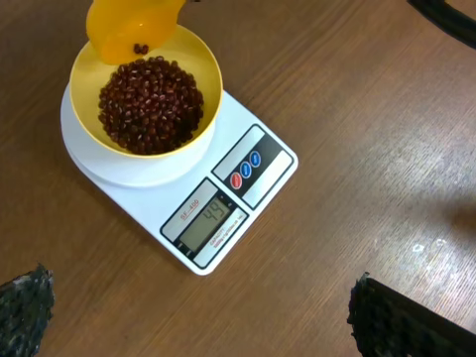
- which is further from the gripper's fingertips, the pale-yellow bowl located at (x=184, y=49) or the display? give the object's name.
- The pale-yellow bowl
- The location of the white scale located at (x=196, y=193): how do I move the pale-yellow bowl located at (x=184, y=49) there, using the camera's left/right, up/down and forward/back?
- Right: 1.0 centimetres, then down: 12.8 centimetres, then forward: 2.1 centimetres
